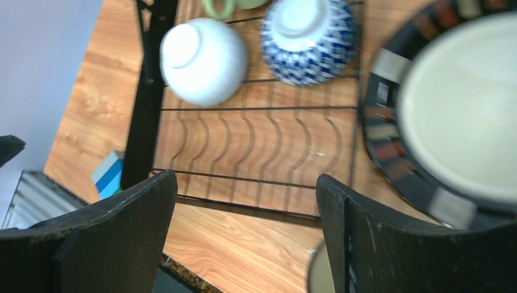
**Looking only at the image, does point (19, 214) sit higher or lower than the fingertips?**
Lower.

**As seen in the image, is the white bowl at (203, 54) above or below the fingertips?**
Above.

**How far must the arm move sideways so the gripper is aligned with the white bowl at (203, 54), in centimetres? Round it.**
6 cm to the left.

